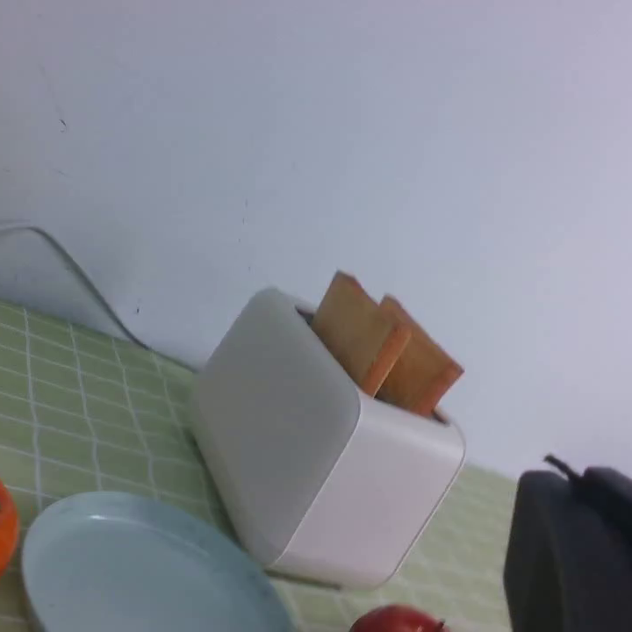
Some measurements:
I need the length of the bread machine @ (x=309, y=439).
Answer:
approximately 0.240 m
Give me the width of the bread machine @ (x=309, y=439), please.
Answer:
approximately 0.146 m
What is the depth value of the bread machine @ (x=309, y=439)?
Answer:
approximately 0.565 m
